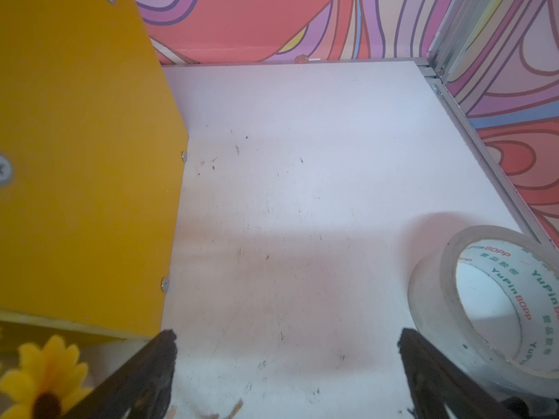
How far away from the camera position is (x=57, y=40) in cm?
10.8

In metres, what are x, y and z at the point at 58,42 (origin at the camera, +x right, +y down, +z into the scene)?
(-0.098, -0.069, 0.108)

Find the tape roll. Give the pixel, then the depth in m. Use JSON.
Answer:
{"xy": [431, 304], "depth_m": 0.161}

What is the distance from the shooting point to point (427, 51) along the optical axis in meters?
0.403

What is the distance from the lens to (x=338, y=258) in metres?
0.209

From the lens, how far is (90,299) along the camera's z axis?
11.5 centimetres

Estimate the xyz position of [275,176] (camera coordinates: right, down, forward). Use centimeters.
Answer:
(-0.4, -3.3, 25.3)

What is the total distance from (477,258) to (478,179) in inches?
4.19

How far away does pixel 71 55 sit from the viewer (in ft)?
0.378

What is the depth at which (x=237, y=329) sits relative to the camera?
7.16 inches

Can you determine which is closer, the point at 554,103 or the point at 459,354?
the point at 459,354

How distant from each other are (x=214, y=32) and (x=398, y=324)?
42.9cm

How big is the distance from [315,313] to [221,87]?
0.296 m

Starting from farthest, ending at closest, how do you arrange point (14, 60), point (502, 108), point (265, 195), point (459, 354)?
point (502, 108), point (265, 195), point (459, 354), point (14, 60)

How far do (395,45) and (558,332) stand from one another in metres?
0.417

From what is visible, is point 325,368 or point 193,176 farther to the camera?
point 193,176

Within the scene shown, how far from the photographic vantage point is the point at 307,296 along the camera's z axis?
0.194 metres

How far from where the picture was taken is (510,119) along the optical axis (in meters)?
0.302
